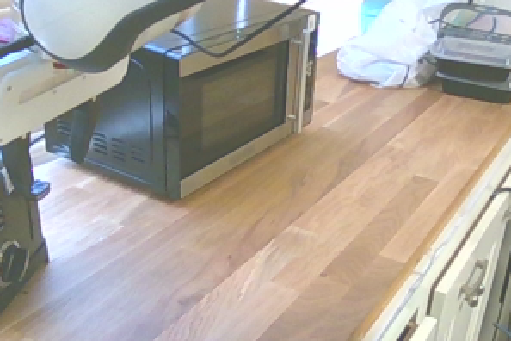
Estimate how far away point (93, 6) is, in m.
0.510
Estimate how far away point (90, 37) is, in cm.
52.2
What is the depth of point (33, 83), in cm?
66.0
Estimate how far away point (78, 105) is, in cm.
77.6
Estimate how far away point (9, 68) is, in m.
0.630
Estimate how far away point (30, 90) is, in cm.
66.0
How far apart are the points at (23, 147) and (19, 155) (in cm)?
1.1
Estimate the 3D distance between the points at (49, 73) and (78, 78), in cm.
4.9
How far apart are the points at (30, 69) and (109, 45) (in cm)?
16.3
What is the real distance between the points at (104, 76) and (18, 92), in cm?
13.0
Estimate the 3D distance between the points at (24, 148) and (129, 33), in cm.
25.7
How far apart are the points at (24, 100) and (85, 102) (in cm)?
11.5
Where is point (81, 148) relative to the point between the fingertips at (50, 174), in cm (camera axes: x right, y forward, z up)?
2.8, 2.0, 3.1
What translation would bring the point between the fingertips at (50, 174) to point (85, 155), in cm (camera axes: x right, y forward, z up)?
2.9, 2.9, 2.3
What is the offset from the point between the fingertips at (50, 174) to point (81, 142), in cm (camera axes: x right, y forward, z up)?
3.0, 1.5, 3.9
